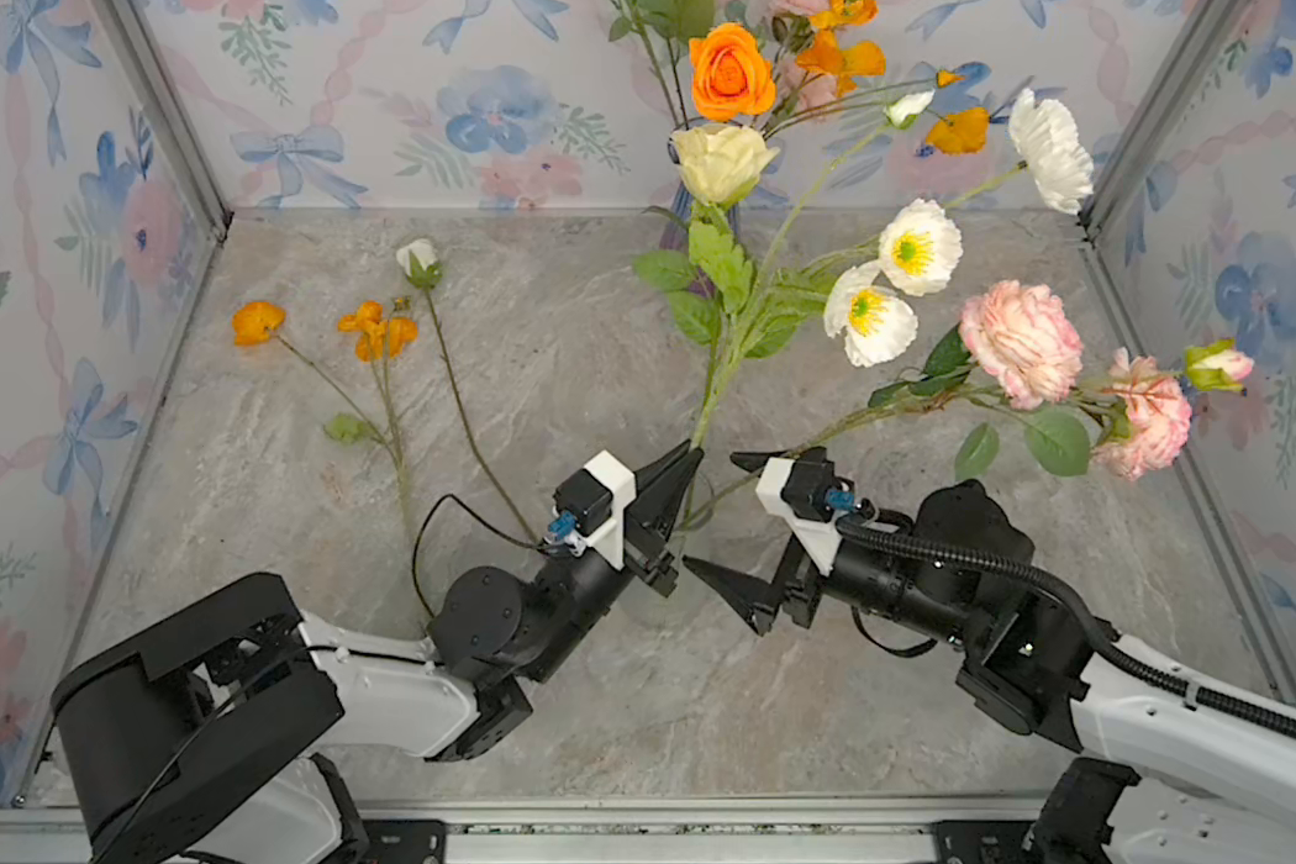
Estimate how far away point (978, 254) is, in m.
1.200
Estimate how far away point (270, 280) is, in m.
1.164
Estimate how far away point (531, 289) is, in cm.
115.8
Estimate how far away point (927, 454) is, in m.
1.013
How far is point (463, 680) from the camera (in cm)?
61.1
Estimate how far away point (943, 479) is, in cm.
99.2
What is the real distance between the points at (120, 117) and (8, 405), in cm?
41.7
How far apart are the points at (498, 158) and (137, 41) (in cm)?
43.1
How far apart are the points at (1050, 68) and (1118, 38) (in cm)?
7.6
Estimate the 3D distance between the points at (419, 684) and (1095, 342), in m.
0.901
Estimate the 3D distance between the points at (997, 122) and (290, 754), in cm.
106.9
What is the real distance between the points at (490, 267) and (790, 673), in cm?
60.0
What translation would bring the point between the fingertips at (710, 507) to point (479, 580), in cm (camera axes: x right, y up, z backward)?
-16.6, -2.2, 12.3
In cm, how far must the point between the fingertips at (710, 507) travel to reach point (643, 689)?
23.5
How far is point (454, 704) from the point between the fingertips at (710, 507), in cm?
24.3
